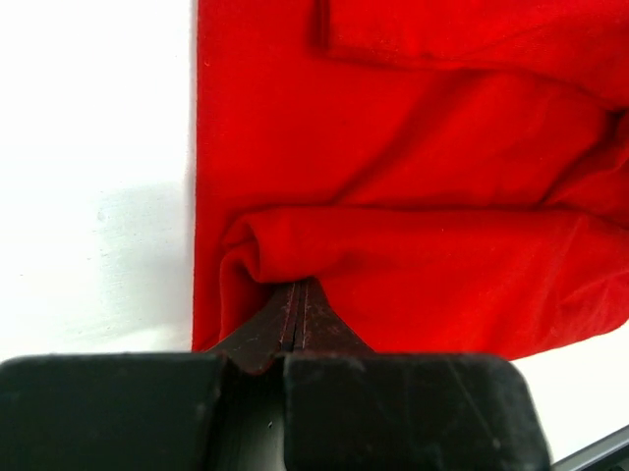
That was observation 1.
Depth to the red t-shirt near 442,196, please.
15.6 centimetres
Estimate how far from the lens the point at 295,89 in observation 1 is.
12.1 centimetres
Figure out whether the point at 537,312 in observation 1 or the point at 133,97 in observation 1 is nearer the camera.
The point at 133,97 in observation 1
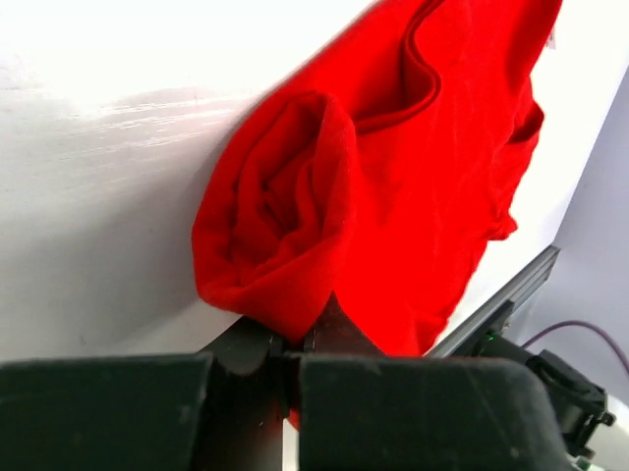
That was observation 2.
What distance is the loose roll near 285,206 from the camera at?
13.3 centimetres
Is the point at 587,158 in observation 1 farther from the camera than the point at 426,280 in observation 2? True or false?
False
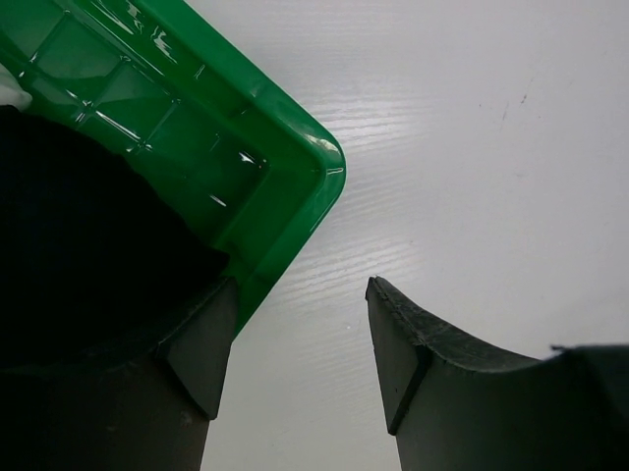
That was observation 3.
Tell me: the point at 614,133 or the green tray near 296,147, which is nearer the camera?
The green tray near 296,147
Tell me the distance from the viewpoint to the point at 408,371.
8.7 centimetres
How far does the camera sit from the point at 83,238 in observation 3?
15.1 centimetres
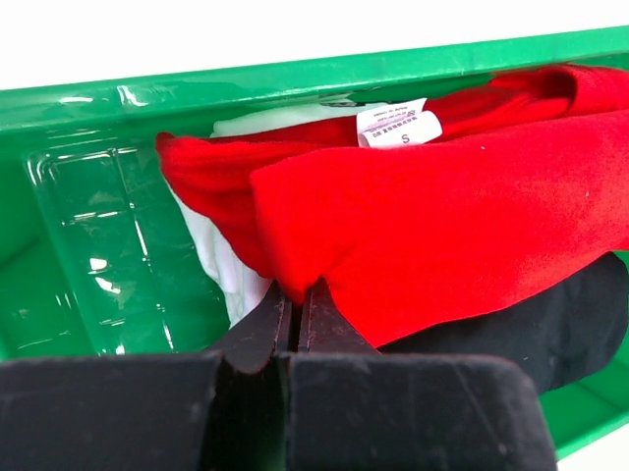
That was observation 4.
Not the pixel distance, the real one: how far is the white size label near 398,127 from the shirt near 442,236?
4.6 centimetres
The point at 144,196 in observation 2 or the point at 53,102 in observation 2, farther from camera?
The point at 144,196 in observation 2
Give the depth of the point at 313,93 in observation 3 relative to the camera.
20.3 centimetres
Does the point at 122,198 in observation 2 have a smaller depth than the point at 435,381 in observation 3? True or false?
False
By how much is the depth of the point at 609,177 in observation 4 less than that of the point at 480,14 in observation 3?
7.5 centimetres
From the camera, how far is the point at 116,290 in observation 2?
12.0 centimetres
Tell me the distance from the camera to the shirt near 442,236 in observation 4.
13.7 centimetres
